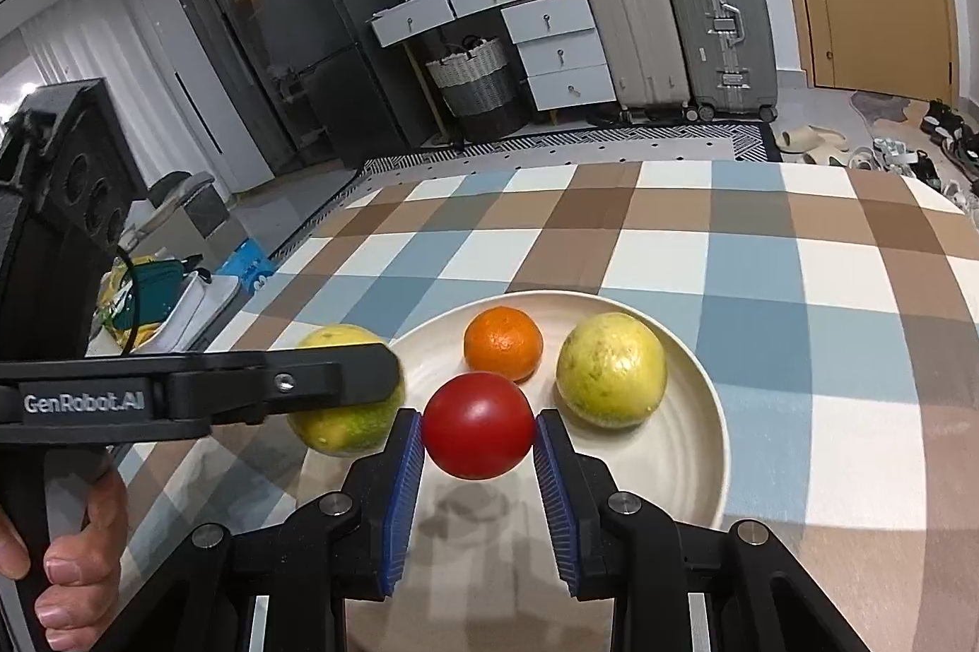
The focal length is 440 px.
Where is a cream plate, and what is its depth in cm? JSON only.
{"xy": [482, 607], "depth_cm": 13.4}
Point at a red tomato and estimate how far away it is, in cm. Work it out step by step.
Pixel: (478, 422)
Endpoints: (429, 453), (526, 399)
Apparent size = √((526 - 429)² + (453 - 399)²) = 111 px
Actual size ≈ 2.9 cm
Depth = focal length · actual size / apparent size = 440 · 2.9 / 111 = 11.5 cm
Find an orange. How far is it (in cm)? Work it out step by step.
Pixel: (501, 339)
Endpoints: (466, 331), (542, 353)
Apparent size = √((542 - 466)² + (353 - 331)²) = 79 px
Actual size ≈ 3.6 cm
Depth = focal length · actual size / apparent size = 440 · 3.6 / 79 = 20.1 cm
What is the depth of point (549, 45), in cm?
147.3
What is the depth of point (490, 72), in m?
1.650
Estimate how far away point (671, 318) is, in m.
0.208
